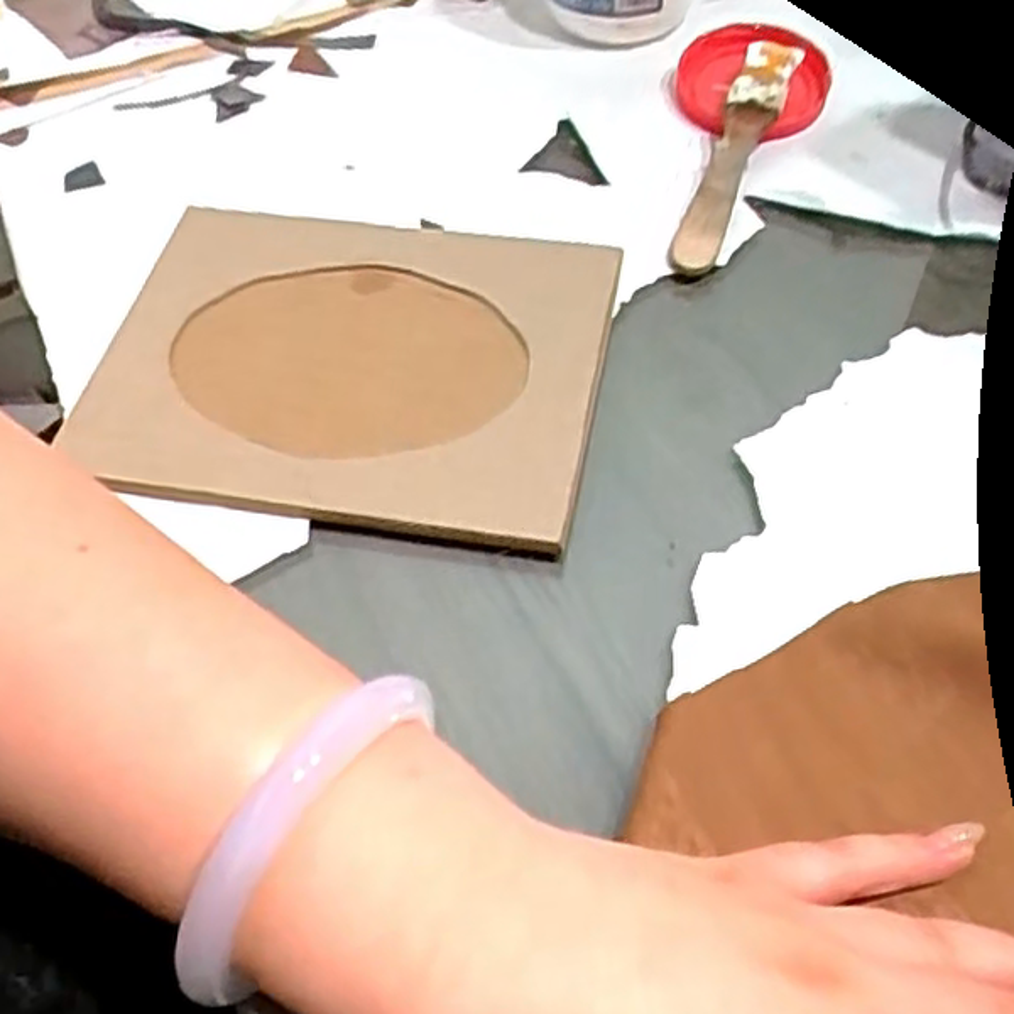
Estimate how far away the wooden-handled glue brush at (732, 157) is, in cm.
46.1
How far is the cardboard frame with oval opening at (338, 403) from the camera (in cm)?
41.3
